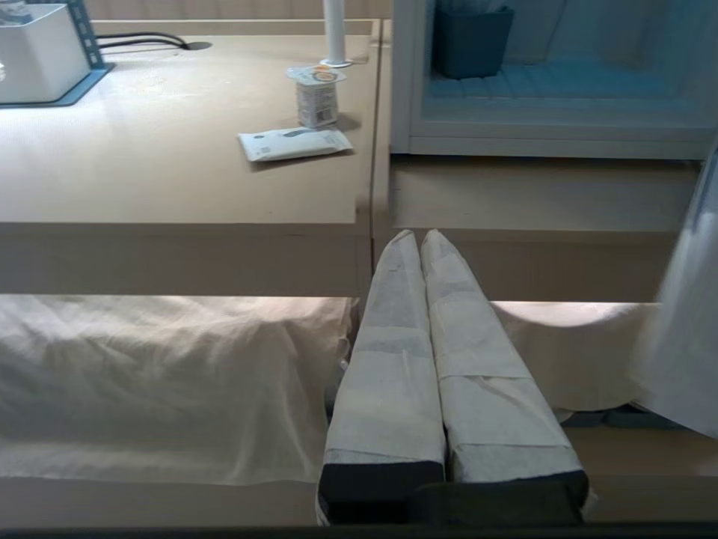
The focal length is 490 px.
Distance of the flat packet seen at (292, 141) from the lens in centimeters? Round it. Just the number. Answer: 59
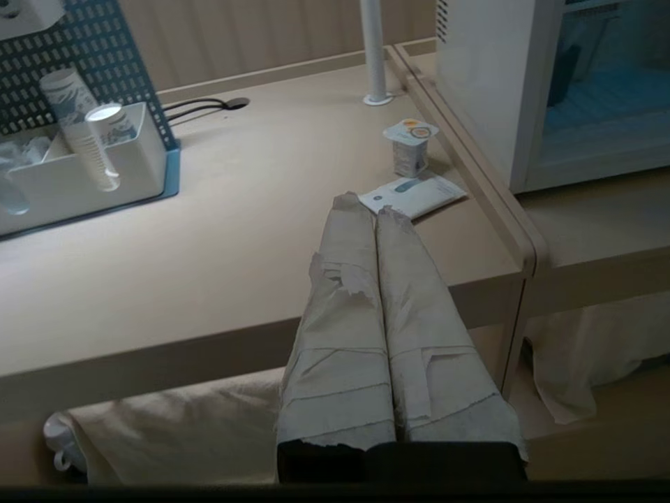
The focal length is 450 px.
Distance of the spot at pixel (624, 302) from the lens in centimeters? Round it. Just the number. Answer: 78
